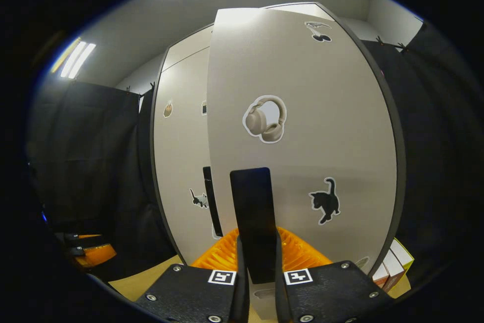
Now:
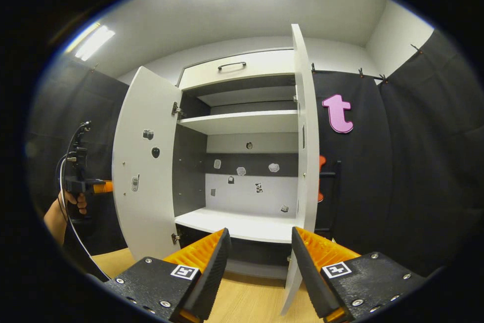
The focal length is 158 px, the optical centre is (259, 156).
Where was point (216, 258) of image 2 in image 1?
on the gripper
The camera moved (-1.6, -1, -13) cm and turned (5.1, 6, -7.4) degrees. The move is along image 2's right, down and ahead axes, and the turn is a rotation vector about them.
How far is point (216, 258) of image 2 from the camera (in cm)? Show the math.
Same point in image 1: it moves with the camera, so can't triangulate
Estimated depth ≈ 8.7 cm
